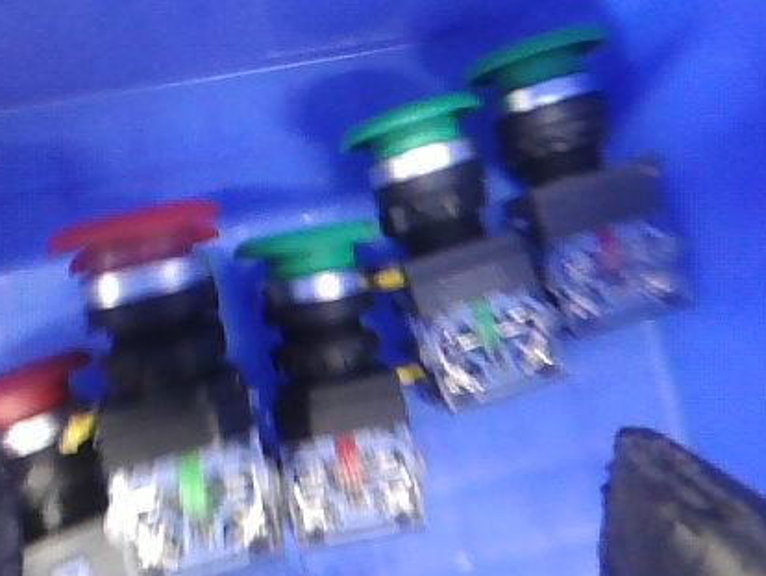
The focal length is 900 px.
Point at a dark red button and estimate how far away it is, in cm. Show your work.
Position in the image: (26, 391)
Edge pixels: (8, 370), (25, 419)
Apparent span = √((25 - 8)² + (419 - 370)²) = 52 px
Actual span ≈ 1.2 cm
Depth = focal length × actual span / apparent span = 900 × 1.2 / 52 = 20.8 cm
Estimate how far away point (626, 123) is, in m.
0.25
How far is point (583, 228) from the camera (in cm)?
23.5
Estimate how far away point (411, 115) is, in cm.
22.4
